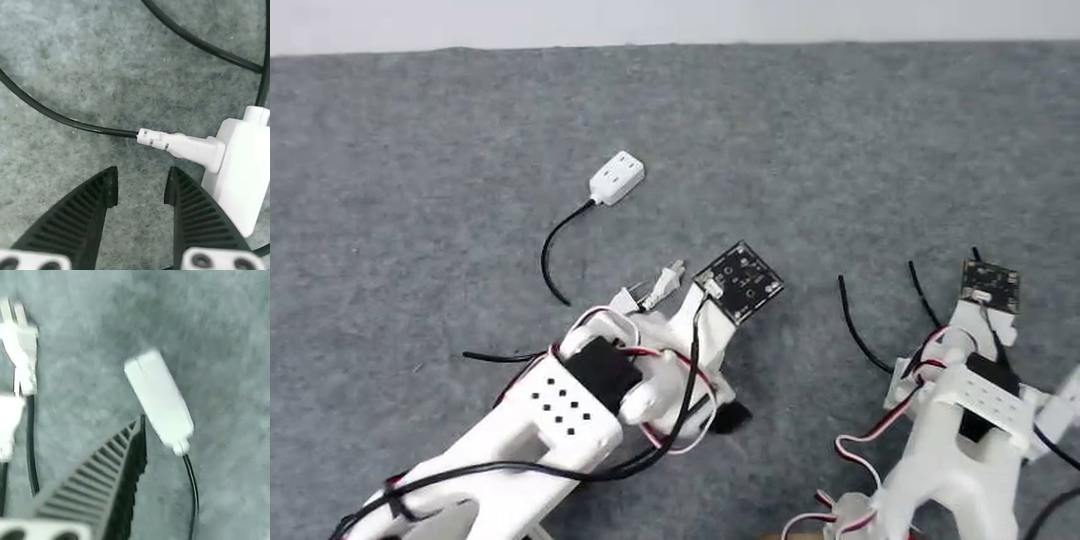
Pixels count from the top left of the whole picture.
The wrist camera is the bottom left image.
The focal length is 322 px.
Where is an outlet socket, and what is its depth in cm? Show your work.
Position in the image: (160, 401)
Endpoints: (138, 355), (187, 451)
Apparent span = sqrt((187 - 138)^2 + (451 - 355)^2) = 108 px
True span: about 6.0 cm
Distance from the camera = focal length * true span / apparent span = 322 * 6.0 / 108 = 17.9 cm
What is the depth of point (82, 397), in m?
0.177
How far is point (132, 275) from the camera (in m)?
0.171
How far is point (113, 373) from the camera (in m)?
0.176
